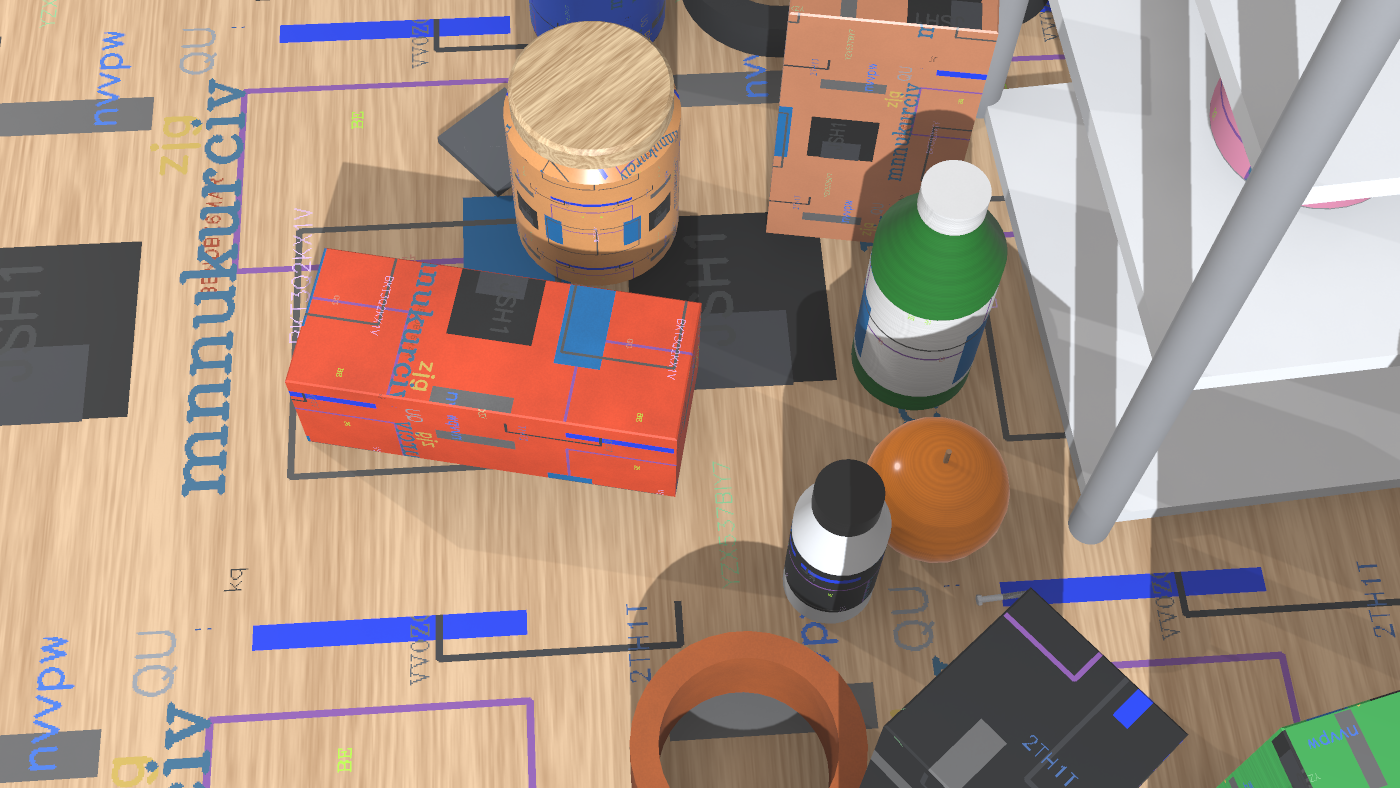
<question>Let me know the depth of the bolt at 998,597.</question>
<answer>0.832 m.</answer>
<question>Depth reading at the box at 872,107?</question>
<answer>0.820 m.</answer>
<question>Is the spot at 488,429 nearer the camera than the spot at 94,62 is? Write 1 for yes and 0 for no.</question>
<answer>1</answer>
<question>Say the depth of the jar at 594,152.</question>
<answer>0.804 m.</answer>
